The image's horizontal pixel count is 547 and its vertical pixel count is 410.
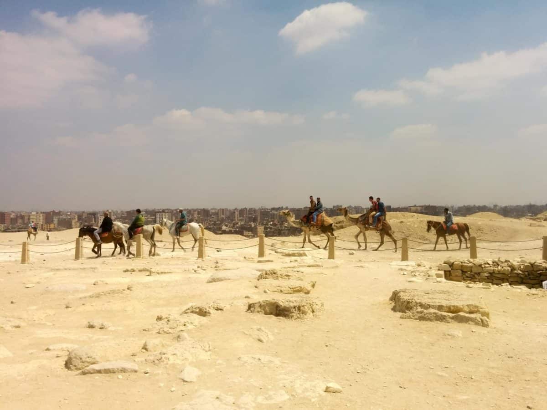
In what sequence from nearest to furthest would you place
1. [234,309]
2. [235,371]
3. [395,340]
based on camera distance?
[235,371] → [395,340] → [234,309]

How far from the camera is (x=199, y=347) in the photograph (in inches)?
207

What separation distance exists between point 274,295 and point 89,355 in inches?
163

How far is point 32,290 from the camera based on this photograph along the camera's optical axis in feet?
32.7

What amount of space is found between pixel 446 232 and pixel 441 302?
546 inches

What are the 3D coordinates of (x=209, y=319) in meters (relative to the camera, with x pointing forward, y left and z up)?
(6.67, 1.08, -1.94)

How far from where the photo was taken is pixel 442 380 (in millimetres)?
4574

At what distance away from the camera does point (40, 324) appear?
22.9 ft

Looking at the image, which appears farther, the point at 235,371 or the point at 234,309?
the point at 234,309

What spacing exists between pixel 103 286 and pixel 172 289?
203 cm

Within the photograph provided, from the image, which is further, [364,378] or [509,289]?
[509,289]

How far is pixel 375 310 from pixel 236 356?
345 cm

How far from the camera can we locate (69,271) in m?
12.8

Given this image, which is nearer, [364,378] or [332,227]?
[364,378]

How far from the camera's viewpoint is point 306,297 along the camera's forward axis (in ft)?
24.3

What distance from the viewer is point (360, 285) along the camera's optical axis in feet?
32.3

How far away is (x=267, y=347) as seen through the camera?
18.3 ft

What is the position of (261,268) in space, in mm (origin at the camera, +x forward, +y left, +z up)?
(11938, 353, -1931)

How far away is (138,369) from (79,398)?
748mm

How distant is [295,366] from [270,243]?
63.9 feet

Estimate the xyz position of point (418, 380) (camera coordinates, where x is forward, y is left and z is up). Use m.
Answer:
(4.59, -1.69, -2.04)

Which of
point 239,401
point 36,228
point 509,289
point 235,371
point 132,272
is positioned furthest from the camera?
point 36,228

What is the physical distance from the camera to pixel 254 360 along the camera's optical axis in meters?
5.03
